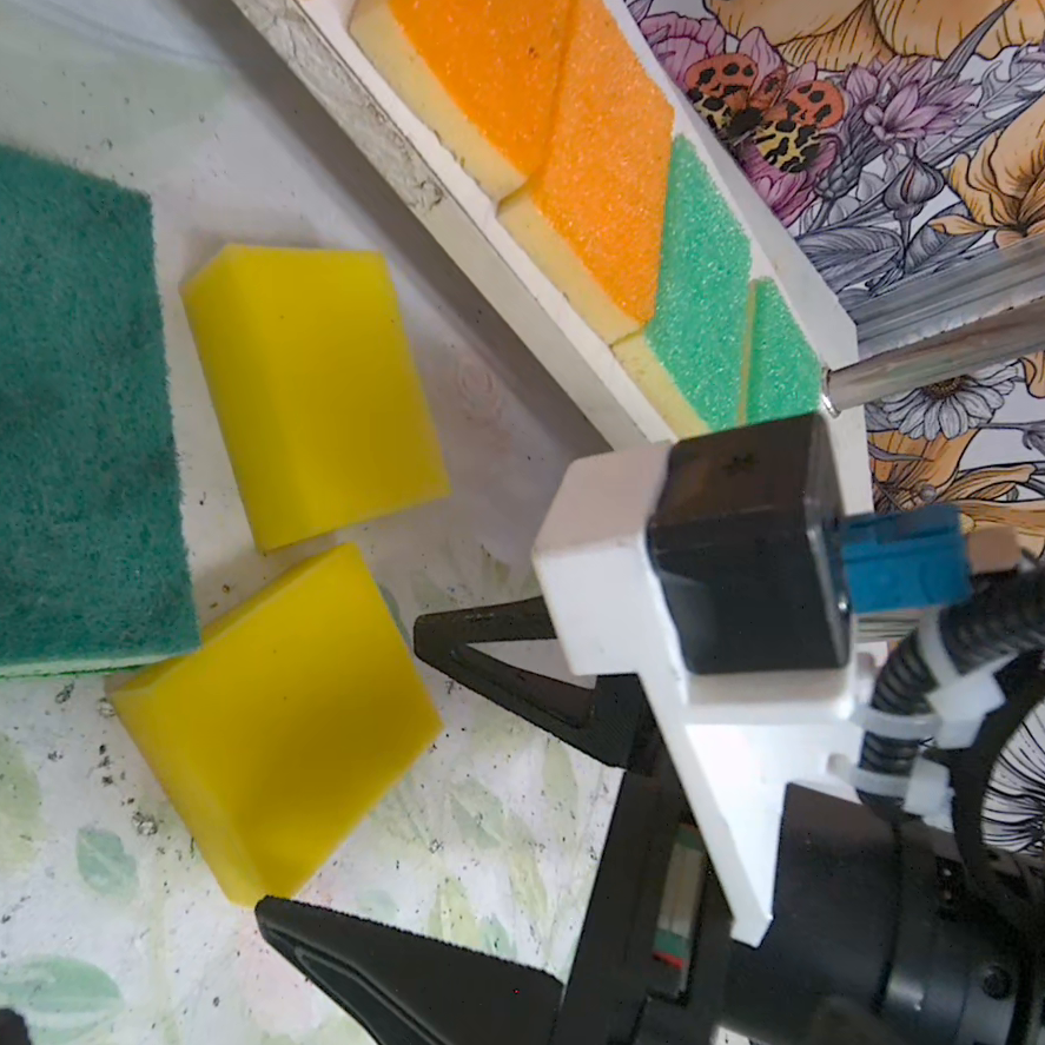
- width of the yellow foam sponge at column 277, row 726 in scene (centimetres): 8.9
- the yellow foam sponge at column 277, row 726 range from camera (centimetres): 23.3
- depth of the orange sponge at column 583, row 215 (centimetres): 28.0
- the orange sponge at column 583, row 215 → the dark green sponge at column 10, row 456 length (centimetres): 20.5
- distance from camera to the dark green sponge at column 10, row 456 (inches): 6.9
